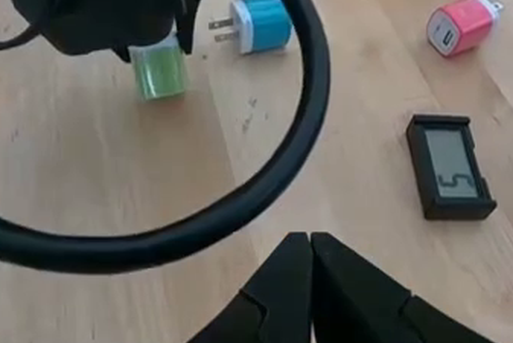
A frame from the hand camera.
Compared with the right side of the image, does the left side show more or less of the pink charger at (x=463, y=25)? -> less
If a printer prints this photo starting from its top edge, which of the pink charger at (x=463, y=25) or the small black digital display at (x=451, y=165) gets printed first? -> the pink charger
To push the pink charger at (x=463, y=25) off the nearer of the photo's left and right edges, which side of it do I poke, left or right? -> left
